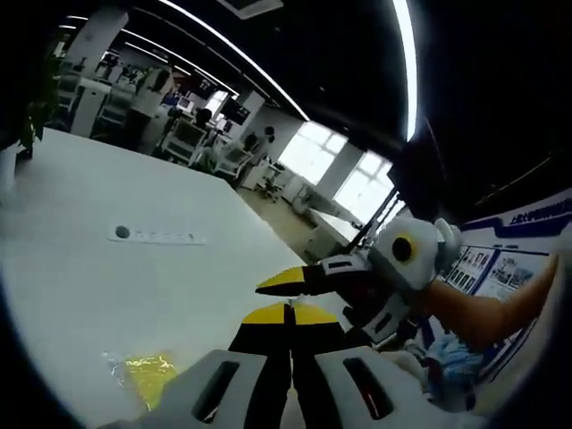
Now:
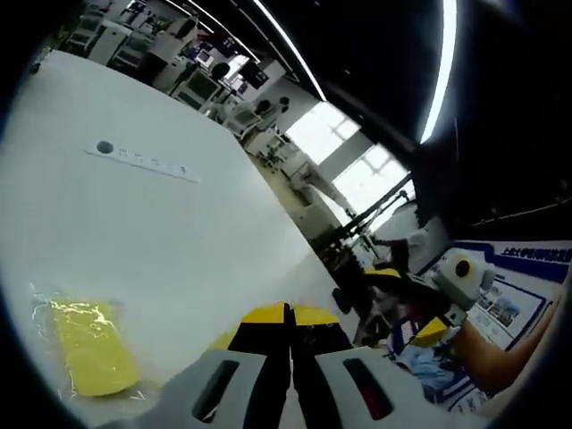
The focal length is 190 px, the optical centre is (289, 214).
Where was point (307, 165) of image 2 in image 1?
[306, 188]
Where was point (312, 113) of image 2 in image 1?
[299, 135]
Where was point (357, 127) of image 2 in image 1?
[345, 139]
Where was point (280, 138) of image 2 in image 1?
[273, 167]
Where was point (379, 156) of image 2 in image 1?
[372, 163]
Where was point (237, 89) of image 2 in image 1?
[222, 129]
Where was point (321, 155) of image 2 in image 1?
[316, 174]
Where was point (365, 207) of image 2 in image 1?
[369, 216]
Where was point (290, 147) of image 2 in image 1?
[285, 175]
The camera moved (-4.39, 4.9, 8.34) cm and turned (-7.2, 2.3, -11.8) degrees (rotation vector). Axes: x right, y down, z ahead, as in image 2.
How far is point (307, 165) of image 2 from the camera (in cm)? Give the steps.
Match in image 1: (306, 188)
Lens distortion: small
Without the rotation = (306, 188) rotated by (7.2, -2.3, 11.8) degrees = (306, 167)
Disparity in y = 167 - 165 = 2 px, too small to triangulate
Estimated depth ~ 510.5 cm
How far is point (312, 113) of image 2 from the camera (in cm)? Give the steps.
Match in image 1: (299, 135)
Lens distortion: too large to triangulate
Estimated depth ~ 533.8 cm
